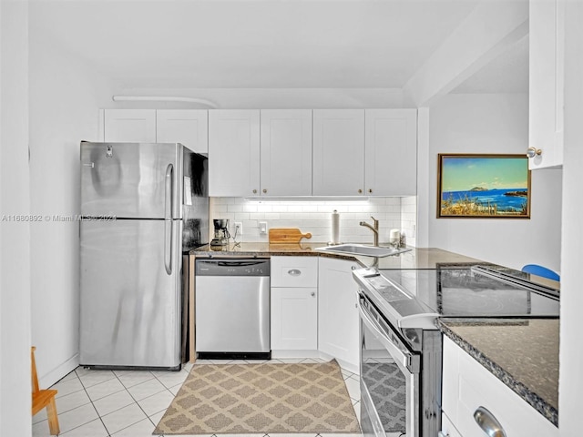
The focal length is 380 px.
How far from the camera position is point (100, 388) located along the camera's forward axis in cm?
269

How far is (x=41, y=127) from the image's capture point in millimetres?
2613

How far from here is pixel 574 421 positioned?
559 millimetres

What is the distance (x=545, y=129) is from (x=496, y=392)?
28.4 inches

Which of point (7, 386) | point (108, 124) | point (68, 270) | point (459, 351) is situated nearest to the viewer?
point (7, 386)

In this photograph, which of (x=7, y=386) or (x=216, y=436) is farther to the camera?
(x=216, y=436)

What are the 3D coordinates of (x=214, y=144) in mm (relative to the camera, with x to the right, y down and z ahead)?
(-717, -691, 3520)

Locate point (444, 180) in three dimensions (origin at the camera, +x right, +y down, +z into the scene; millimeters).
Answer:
(1544, -383, 3826)

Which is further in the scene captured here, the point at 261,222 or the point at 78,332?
the point at 261,222

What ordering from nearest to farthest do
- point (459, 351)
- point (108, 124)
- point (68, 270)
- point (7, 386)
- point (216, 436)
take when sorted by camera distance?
point (7, 386)
point (459, 351)
point (216, 436)
point (68, 270)
point (108, 124)

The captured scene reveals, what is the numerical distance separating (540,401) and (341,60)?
2.93 metres

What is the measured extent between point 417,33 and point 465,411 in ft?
8.14

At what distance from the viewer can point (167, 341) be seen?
9.60 ft

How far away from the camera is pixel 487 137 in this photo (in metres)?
3.84

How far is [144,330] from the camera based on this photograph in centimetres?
293

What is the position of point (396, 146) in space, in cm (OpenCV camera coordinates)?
(97, -67, 348)

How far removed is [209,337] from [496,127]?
3435 mm

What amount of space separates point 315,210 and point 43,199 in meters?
2.31

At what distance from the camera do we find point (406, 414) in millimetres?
1236

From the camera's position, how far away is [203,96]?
380 centimetres

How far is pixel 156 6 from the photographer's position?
2.31 meters

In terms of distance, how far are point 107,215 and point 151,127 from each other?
3.39 feet
